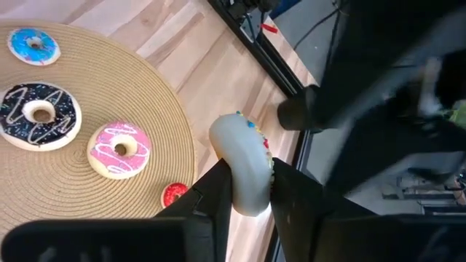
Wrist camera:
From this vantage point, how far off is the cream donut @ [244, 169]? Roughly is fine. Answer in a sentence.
The range from the camera to the cream donut @ [244, 169] is 91 millimetres.
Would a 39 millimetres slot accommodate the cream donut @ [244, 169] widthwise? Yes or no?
Yes
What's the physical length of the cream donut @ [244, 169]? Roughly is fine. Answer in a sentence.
In real life, the cream donut @ [244, 169] is about 44 millimetres long.
